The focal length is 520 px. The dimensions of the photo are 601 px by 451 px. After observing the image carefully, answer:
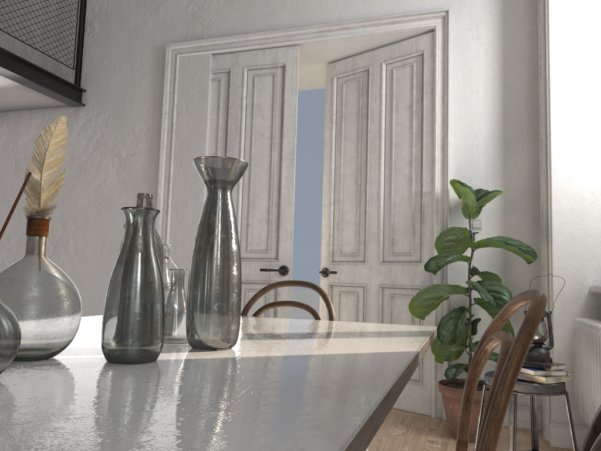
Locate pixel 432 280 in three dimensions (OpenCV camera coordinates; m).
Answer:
(0.94, 0.36, 3.72)

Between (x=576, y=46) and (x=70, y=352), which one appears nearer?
(x=70, y=352)

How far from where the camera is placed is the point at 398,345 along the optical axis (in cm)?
119

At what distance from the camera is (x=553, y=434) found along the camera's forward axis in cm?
304

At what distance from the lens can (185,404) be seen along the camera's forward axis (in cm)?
58

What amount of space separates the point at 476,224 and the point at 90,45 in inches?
150

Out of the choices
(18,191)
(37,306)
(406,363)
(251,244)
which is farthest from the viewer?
(18,191)

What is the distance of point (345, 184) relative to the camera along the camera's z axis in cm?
433

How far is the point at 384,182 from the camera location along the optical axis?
408 centimetres

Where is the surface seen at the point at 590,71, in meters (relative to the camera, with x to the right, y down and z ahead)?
(1.77, -0.97, 3.19)

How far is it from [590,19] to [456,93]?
924 mm

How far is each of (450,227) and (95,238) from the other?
3.04m

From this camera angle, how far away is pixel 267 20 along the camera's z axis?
4313mm

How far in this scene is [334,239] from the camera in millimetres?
4353

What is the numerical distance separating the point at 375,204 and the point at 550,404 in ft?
6.00

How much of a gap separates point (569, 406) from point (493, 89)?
2.32m

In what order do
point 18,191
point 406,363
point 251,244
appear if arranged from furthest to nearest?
point 18,191
point 251,244
point 406,363

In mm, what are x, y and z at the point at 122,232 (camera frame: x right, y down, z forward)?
(-1549, 20, 4540)

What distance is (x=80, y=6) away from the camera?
15.7 ft

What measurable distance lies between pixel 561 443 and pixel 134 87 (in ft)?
13.9

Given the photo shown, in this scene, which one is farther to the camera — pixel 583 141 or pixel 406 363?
pixel 583 141

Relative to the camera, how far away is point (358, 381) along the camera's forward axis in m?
0.75

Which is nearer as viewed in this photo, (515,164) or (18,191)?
(515,164)
